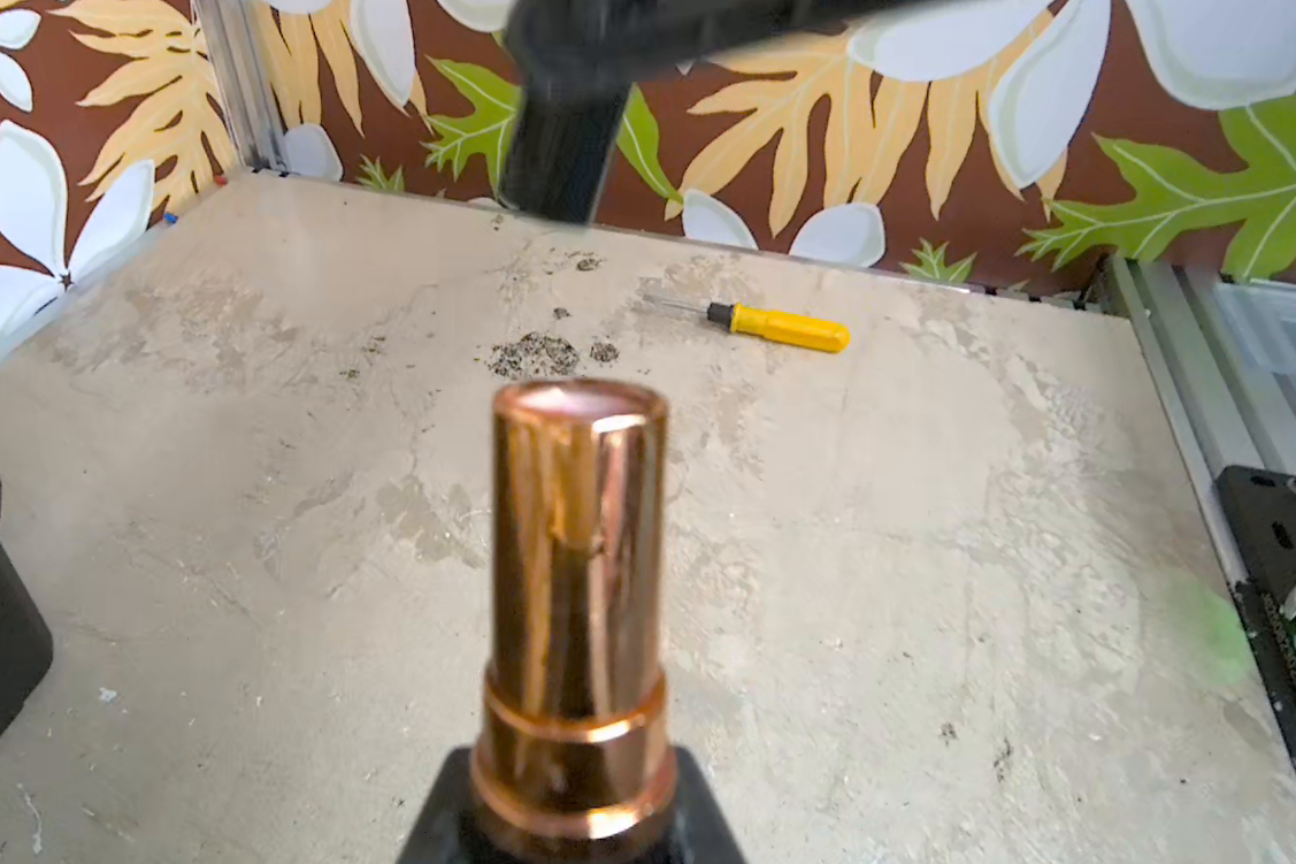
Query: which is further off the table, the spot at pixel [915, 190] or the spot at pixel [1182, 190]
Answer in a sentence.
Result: Of the spot at pixel [915, 190] and the spot at pixel [1182, 190], the spot at pixel [1182, 190] is higher.
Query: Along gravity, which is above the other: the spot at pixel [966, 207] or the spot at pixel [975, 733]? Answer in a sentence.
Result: The one that's higher is the spot at pixel [966, 207].
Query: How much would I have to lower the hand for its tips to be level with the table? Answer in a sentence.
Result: The tool tip's height over the table is 21.8 cm.
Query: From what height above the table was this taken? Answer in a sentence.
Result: The camera is 31.7 cm above the table.
